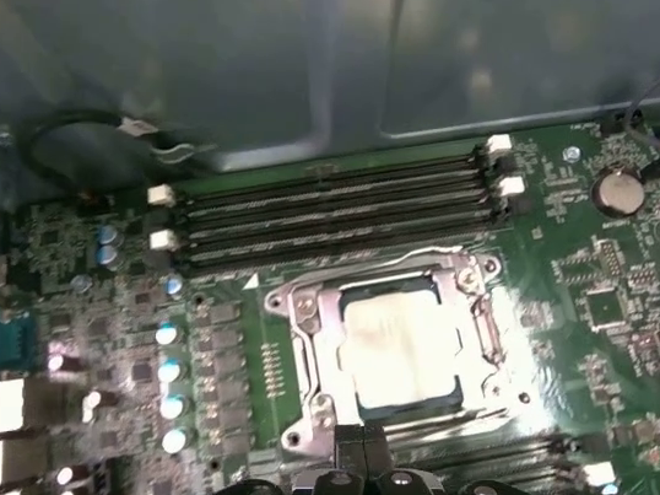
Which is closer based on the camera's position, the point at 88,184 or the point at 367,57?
the point at 367,57

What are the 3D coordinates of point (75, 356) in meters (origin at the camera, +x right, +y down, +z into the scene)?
(-0.104, 0.045, 0.198)

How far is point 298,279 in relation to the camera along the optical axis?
209 mm

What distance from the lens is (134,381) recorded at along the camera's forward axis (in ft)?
0.65

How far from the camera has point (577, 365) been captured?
20.0 cm

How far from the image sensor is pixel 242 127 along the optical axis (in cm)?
19.8

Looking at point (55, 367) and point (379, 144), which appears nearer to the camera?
point (55, 367)

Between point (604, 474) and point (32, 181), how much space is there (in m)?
0.25

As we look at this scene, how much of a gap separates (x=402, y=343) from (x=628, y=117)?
14.4 cm

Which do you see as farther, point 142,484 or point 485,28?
point 142,484

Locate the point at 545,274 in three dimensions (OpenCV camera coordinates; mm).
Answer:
(94, 12, 211)

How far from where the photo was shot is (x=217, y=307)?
0.656ft

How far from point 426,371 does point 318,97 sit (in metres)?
0.12

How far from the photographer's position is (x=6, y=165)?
0.584ft

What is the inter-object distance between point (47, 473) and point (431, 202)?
19.1 centimetres

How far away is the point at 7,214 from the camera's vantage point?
8.55 inches

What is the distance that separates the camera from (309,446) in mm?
189

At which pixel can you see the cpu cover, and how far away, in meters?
(312, 324), 0.201 meters
